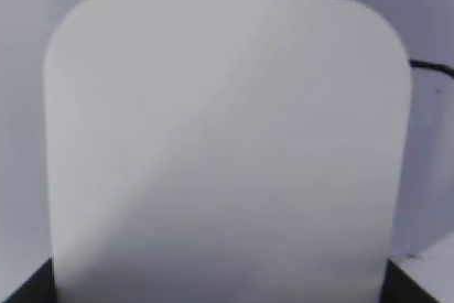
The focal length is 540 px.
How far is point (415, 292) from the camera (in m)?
0.097
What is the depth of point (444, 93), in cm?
11.8
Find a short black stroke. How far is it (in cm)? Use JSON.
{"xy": [444, 69], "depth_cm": 11.6}
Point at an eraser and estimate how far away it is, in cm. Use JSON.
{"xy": [223, 203], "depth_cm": 9.5}
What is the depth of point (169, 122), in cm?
9.1
